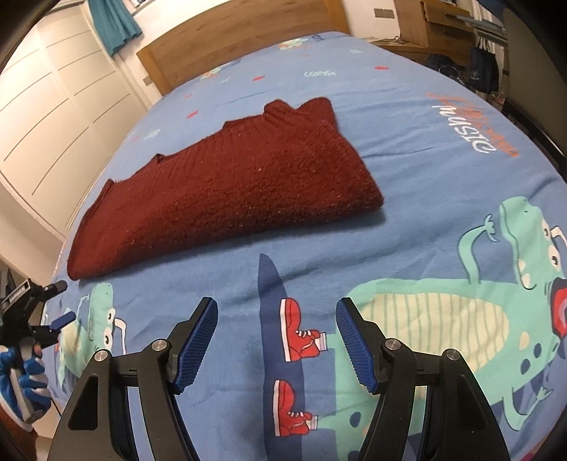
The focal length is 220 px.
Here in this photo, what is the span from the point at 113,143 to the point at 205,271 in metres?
1.653

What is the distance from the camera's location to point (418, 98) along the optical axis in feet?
0.892

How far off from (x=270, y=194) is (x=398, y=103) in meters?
0.296

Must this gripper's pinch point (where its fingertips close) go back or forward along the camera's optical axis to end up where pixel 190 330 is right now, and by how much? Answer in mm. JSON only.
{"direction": "back", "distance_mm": 47}

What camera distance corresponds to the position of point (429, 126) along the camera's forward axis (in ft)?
0.737

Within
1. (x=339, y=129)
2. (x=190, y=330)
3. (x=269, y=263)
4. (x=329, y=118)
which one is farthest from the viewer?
(x=339, y=129)

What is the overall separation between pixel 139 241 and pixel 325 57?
31.90 inches

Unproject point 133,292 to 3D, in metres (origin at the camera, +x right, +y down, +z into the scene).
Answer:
(-0.187, 0.062, 0.230)

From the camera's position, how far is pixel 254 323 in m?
0.166

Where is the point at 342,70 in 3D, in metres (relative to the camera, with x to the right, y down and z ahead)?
(0.164, -0.452, 0.427)

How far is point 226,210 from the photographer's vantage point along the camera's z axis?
195 millimetres

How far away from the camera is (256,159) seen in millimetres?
221

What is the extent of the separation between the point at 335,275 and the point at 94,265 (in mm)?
356

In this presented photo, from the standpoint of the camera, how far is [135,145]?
2.048 ft

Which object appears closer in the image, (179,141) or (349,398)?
(349,398)

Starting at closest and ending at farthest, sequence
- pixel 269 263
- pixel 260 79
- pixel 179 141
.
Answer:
1. pixel 269 263
2. pixel 179 141
3. pixel 260 79

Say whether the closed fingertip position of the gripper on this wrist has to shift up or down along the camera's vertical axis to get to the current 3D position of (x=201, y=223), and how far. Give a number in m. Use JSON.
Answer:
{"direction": "up", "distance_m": 0.055}

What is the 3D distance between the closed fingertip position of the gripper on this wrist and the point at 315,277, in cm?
5.0

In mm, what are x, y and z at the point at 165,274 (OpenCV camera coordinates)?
(-130, 35, 225)

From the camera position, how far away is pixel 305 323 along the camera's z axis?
15.4 cm

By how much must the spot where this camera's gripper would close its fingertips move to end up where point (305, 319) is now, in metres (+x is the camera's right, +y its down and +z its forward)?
(0.018, 0.020, 0.027)

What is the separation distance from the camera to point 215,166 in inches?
9.78

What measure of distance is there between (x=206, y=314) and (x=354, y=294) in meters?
0.105

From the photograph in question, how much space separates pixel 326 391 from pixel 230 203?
174mm

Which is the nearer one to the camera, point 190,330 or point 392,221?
point 190,330

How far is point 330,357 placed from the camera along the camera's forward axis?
0.136 meters

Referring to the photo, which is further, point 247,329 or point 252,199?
point 252,199
